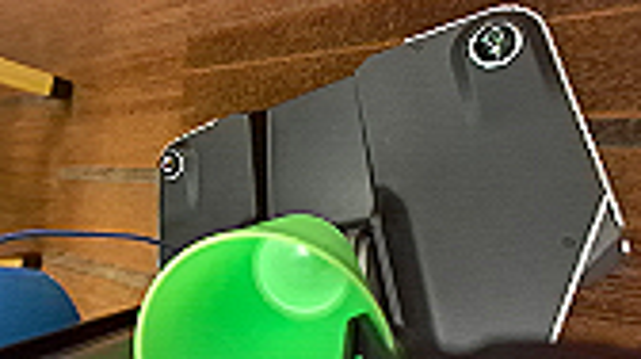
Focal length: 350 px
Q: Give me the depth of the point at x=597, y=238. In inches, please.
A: 12.8
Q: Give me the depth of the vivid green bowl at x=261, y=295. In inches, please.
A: 7.2
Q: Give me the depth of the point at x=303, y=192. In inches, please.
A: 21.2
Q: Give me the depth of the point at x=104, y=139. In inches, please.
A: 44.5
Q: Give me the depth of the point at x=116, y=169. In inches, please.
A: 43.2
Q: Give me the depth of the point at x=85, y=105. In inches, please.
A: 46.8
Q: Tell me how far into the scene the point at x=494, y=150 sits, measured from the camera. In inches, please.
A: 15.0
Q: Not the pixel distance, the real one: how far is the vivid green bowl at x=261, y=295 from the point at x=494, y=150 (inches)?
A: 12.3
